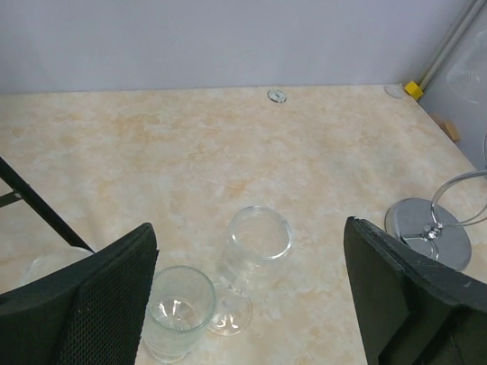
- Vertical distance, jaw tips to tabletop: 35 cm
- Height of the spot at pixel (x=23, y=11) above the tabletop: 14 cm
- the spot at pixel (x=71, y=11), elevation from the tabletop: 14 cm
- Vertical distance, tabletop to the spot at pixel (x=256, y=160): 0 cm
